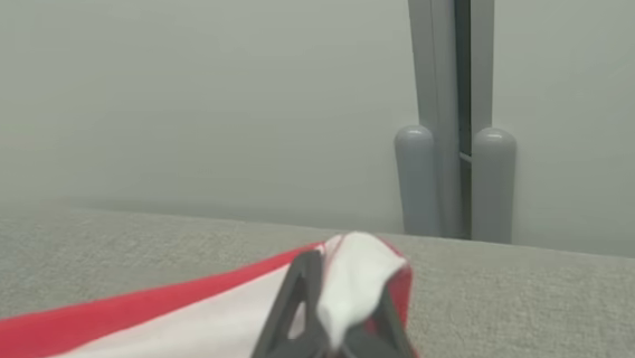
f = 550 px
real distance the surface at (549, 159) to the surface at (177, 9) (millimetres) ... 376
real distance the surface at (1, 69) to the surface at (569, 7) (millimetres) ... 628
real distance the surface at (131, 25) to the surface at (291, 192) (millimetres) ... 244
